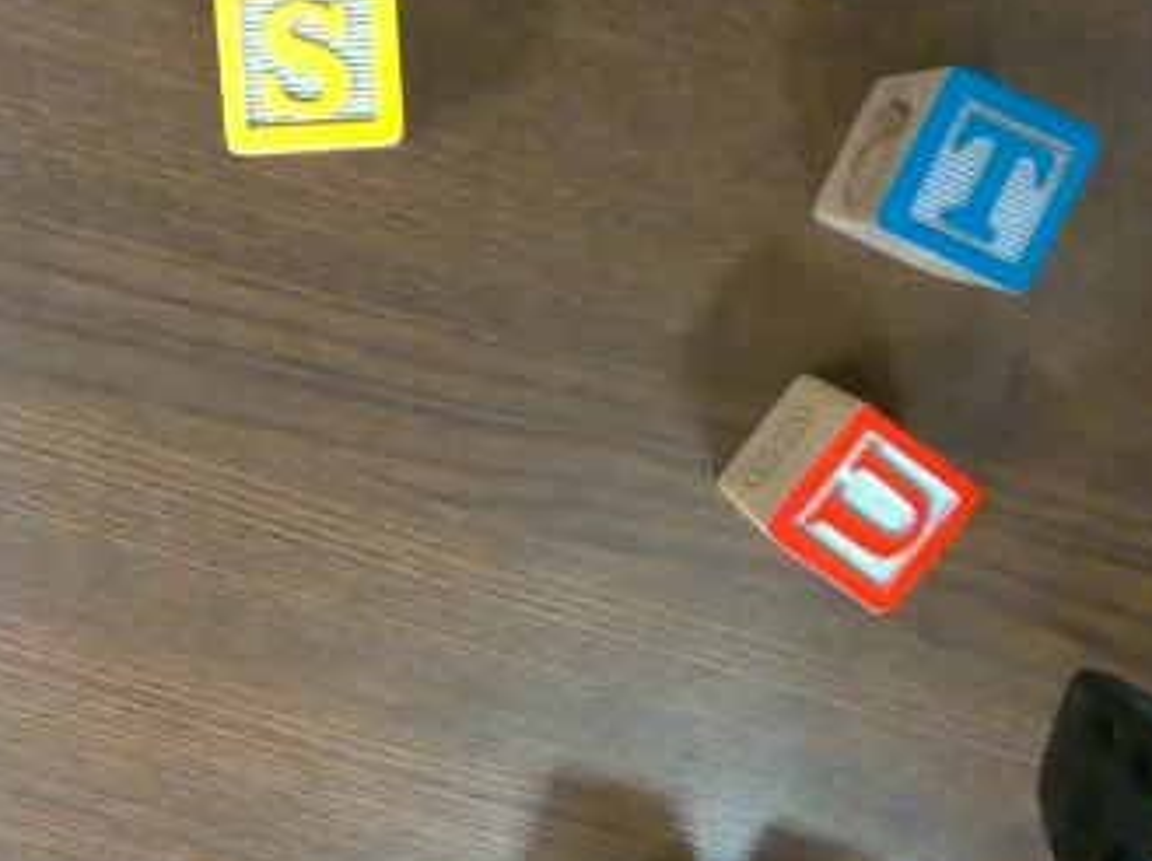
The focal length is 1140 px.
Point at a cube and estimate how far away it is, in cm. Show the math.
Pixel: (961, 169)
Opposite edges: (855, 128), (1062, 224)
Size in pixels = sqrt((1062 - 855)**2 + (224 - 128)**2) = 228 px
Actual size ~ 4.0 cm
Distance from the camera = focal length * actual size / size in pixels = 1140 * 4.0 / 228 = 20.0 cm
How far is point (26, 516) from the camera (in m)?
0.24
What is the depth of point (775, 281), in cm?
22.9
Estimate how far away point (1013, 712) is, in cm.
24.7
